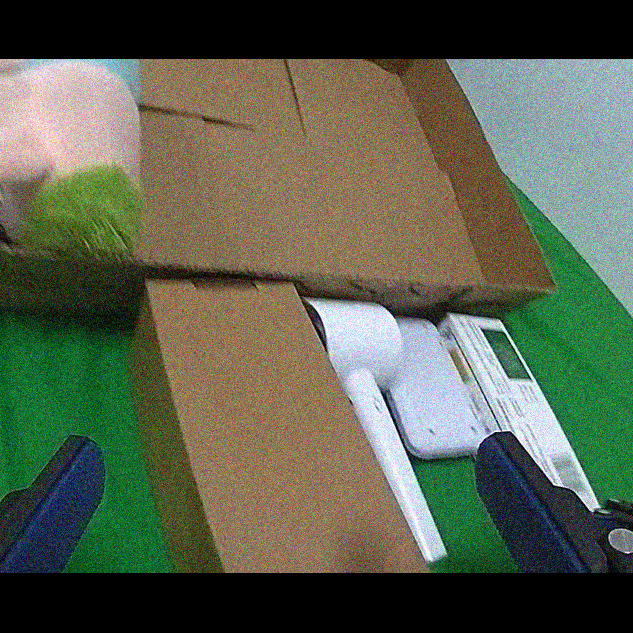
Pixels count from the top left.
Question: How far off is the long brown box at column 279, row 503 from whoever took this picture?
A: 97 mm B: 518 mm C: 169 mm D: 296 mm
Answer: C

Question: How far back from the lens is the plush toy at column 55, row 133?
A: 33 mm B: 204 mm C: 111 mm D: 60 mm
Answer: B

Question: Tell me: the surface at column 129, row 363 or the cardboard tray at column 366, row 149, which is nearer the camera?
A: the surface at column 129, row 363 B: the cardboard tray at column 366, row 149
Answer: A

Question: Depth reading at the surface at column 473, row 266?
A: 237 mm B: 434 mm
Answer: B

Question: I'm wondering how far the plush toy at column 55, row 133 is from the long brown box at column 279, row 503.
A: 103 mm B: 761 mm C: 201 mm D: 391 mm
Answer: C

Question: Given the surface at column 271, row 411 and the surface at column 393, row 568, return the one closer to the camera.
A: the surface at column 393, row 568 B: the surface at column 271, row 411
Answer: A

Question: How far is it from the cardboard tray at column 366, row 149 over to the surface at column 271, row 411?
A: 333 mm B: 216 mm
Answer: A

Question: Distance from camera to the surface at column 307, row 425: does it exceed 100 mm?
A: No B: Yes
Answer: B

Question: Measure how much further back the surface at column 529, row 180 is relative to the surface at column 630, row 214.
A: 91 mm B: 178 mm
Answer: B

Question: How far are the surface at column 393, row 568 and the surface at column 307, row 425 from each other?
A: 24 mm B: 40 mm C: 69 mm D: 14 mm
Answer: C

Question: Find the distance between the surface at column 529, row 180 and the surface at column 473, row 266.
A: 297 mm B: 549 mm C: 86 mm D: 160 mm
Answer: B

